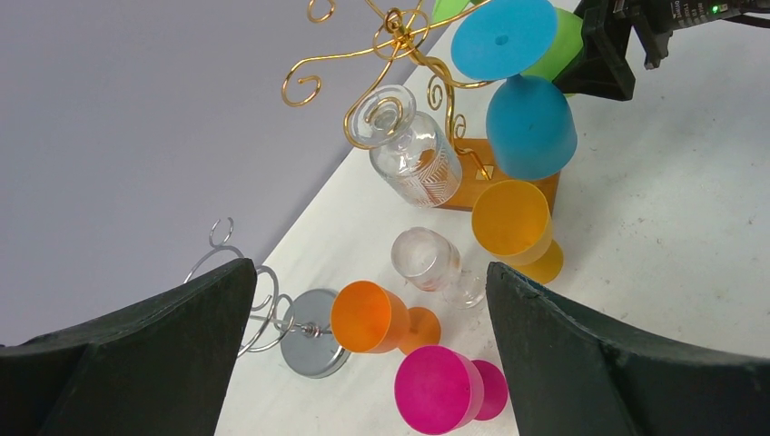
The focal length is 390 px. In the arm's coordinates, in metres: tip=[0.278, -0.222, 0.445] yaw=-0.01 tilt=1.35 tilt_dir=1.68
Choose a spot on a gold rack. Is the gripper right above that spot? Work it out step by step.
Gold rack: at (405, 40)
Going straight down, the gripper lands at: (537, 364)
Gap right in the image ≈ -0.034 m
Gap up in the image ≈ 0.258 m
Image right, in the arm's axes = (cos(yaw), sin(yaw)) = (cos(-0.01), sin(-0.01)) = (1.000, -0.010)
Image up, in the arm's axes = (-sin(yaw), cos(yaw)) = (0.010, 1.000)
Move = gap right × image right + gap up × image up = -0.034 × (1.000, -0.010) + 0.258 × (0.010, 1.000) = (-0.031, 0.258) m
New position = tip + move = (0.278, -0.222) + (-0.031, 0.258) = (0.247, 0.036) m
Distance to move = √((-0.031)² + 0.258²) = 0.260 m
Lined up (within 0.02 m)? 0.260 ≥ 0.02, so no
